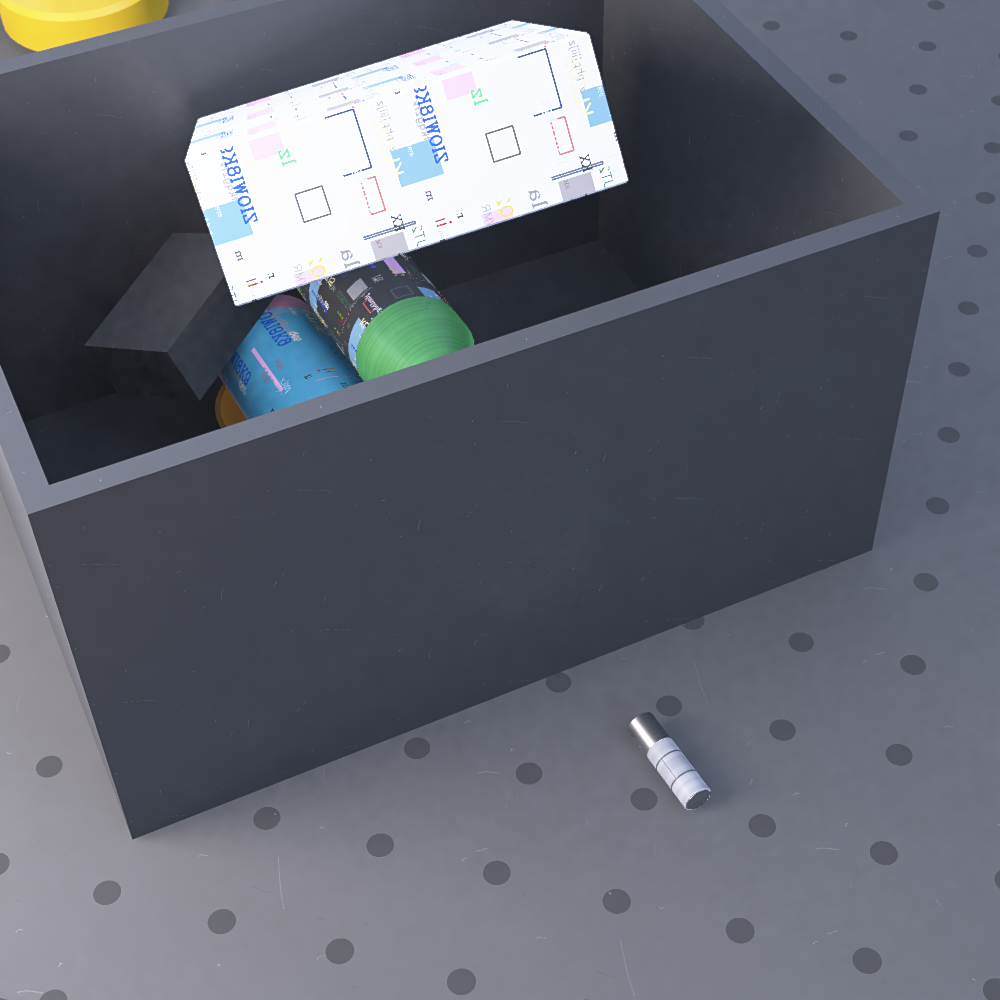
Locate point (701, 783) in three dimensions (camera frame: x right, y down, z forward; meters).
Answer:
(0.092, 0.130, 0.801)

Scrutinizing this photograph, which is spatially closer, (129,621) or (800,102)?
(129,621)

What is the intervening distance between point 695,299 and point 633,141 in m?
0.296

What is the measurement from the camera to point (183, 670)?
73.8 cm

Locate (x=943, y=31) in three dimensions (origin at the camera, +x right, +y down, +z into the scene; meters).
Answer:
(0.315, -0.333, 1.245)

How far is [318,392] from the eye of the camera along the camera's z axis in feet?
2.783

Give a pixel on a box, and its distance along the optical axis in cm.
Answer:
(402, 155), 70.9 cm

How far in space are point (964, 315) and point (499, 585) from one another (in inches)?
15.57

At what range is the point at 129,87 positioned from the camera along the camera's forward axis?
0.875 m

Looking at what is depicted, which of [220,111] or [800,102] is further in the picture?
[220,111]

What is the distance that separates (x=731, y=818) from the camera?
803mm

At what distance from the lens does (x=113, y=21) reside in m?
1.232

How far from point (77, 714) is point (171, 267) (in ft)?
0.766

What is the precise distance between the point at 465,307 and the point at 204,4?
0.401m

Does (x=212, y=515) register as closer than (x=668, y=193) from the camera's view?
Yes

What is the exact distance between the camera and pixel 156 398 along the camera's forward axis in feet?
3.277

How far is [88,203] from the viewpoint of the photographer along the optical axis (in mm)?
910

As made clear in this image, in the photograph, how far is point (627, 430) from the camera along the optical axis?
76.0 cm
